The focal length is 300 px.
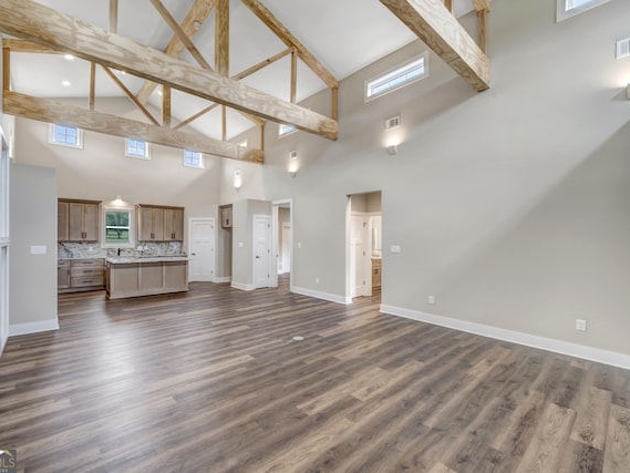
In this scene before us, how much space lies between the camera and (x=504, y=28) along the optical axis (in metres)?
4.05

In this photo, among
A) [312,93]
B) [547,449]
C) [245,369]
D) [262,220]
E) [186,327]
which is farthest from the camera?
[262,220]

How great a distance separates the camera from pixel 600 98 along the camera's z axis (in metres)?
3.40

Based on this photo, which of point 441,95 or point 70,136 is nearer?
point 441,95

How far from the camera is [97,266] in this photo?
298 inches

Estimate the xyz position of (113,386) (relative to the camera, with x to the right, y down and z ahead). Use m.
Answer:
(-1.82, 1.35, 2.59)

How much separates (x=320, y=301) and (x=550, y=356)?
12.1ft

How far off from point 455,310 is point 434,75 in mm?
3585

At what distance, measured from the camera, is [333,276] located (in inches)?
247

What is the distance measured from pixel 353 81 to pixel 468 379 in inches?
213

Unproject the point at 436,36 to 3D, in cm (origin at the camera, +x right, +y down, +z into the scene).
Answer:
(123, -204, 309)

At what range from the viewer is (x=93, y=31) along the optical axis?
319cm

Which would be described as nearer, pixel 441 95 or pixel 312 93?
pixel 441 95

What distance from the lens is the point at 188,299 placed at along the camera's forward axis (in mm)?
6288

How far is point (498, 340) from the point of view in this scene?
157 inches

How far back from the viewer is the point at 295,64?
18.6ft

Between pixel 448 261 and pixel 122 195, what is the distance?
8595mm

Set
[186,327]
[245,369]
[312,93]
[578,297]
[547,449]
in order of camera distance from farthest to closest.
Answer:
[312,93]
[186,327]
[578,297]
[245,369]
[547,449]

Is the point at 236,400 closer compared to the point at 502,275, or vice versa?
the point at 236,400

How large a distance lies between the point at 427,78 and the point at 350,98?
64.5 inches

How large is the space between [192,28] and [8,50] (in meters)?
3.05

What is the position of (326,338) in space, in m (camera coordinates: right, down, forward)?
(0.14, 1.36, 3.96)

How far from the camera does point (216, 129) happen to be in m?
9.11
